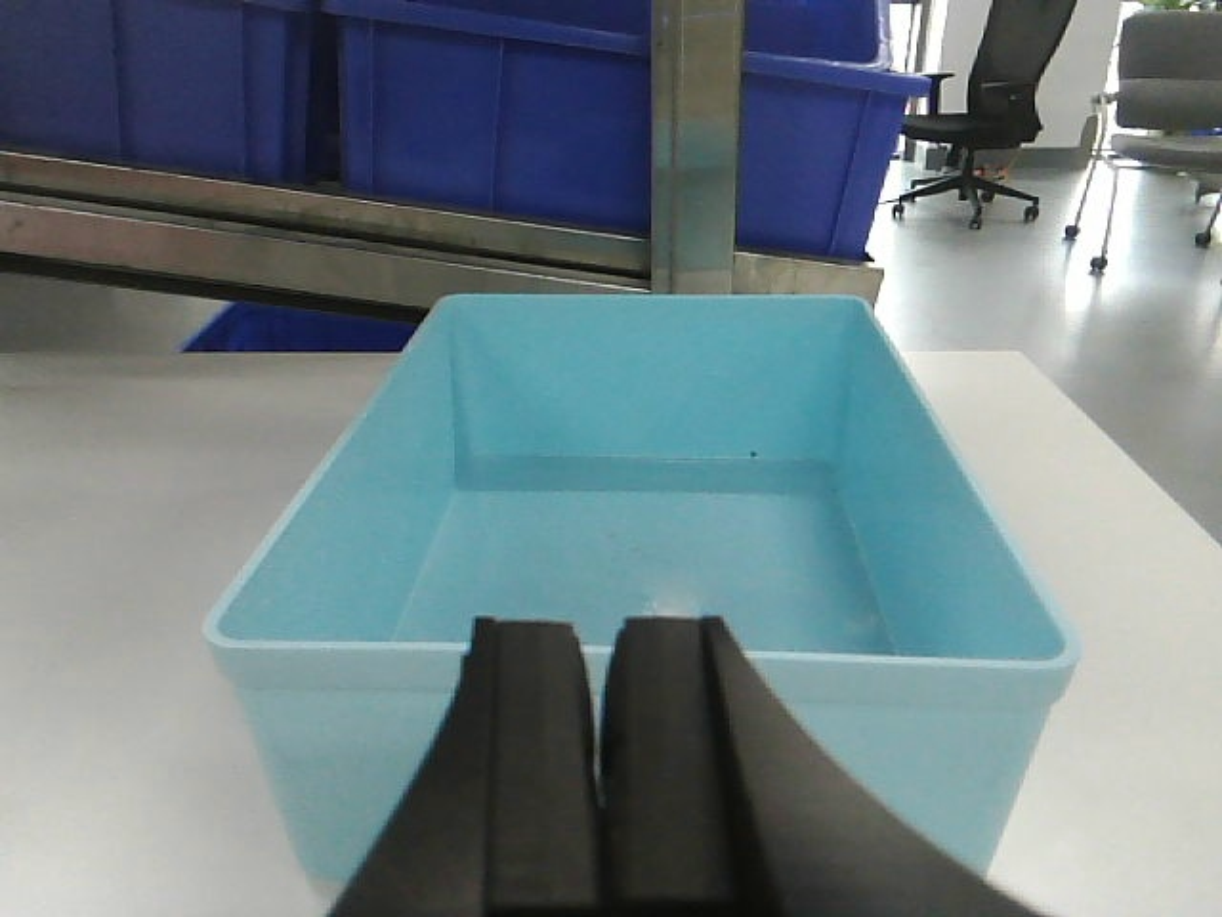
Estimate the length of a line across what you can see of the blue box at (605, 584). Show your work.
Actual size ≈ 24.1 cm
Endpoints: (227, 591), (1027, 577)
Size in pixels = √((1027 − 227)² + (591 − 577)²) = 800 px
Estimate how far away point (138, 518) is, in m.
0.51
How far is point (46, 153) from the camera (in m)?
0.73
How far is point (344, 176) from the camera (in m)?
0.74
